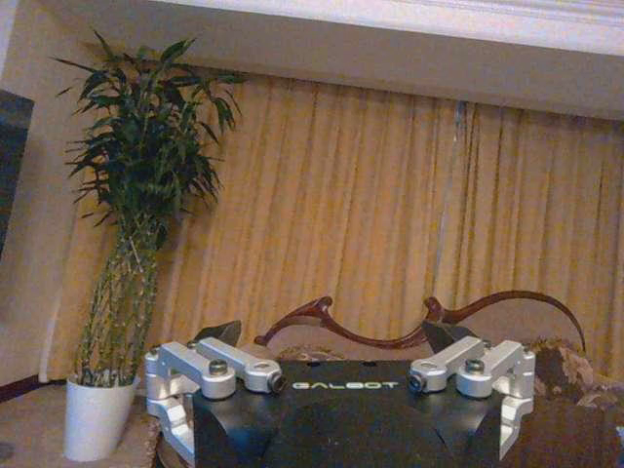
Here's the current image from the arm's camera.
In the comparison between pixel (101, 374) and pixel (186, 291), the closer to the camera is pixel (101, 374).
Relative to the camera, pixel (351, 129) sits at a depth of 2.7 m.
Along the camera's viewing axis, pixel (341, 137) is 2.7 m out.
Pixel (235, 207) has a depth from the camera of 2.6 m.
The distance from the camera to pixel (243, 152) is 2.7 m.
